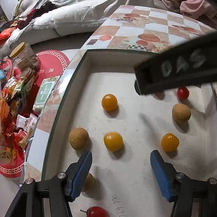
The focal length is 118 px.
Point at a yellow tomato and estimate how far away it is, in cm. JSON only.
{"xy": [113, 141], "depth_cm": 12.8}
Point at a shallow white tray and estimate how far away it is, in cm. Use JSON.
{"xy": [82, 71], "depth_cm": 16.7}
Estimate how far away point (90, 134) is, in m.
0.150
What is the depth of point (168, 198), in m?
0.061
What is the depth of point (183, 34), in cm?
23.4
